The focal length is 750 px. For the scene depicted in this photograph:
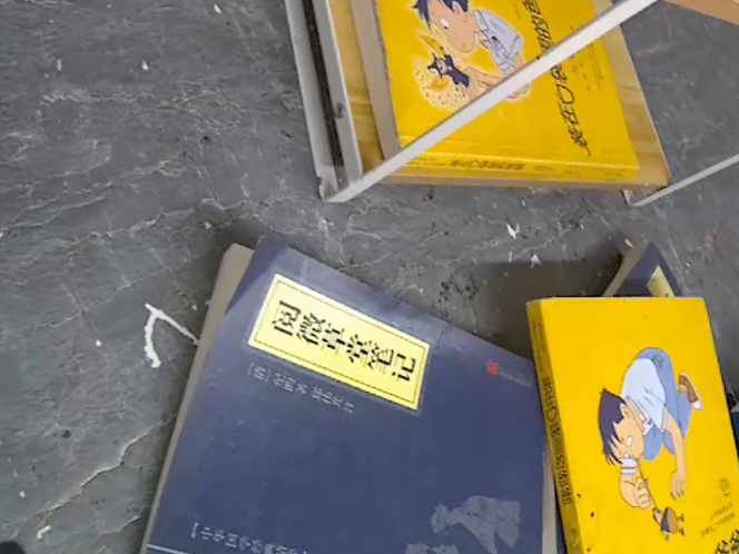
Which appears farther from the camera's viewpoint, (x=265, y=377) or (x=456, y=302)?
(x=456, y=302)

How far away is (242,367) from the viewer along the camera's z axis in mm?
327

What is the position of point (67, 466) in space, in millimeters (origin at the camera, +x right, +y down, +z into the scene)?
(-112, 63, 299)

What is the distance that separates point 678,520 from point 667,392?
6.6cm

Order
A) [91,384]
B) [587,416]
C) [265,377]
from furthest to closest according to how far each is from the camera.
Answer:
[587,416], [265,377], [91,384]

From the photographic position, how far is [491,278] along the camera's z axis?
460 mm

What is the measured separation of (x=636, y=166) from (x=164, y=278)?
31.9 cm

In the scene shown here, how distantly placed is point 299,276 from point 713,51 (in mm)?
620

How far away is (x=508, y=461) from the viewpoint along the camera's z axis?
0.389 metres

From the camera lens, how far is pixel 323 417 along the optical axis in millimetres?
344

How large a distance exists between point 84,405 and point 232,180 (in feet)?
0.390

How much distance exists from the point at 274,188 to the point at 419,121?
8.1cm

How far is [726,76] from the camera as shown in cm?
75.5

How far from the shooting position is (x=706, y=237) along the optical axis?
62.9cm

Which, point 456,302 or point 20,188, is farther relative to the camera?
point 456,302

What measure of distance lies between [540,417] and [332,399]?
0.123 m

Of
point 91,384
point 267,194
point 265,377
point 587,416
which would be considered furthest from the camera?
point 587,416

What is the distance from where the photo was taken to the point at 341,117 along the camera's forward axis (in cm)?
38.3

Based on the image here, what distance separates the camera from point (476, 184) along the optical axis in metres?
0.431

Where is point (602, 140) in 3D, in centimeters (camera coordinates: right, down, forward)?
(15.4, -8.6, 47.8)

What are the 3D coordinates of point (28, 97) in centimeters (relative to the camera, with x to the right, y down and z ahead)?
(-14.6, -7.4, 32.3)

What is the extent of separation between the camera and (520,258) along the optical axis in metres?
0.481

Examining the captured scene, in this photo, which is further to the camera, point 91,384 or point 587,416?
point 587,416
